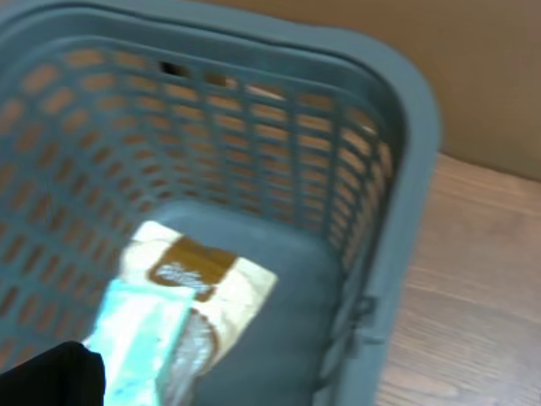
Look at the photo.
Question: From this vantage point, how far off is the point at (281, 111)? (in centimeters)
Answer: Approx. 34.4 cm

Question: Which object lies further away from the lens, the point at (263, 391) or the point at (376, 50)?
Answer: The point at (263, 391)

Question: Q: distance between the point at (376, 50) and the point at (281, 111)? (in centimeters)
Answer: Approx. 10.0 cm

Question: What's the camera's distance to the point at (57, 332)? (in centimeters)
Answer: Approx. 43.2 cm

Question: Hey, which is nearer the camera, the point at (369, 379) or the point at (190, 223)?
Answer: The point at (369, 379)

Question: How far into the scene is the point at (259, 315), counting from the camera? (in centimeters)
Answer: Approx. 45.7 cm

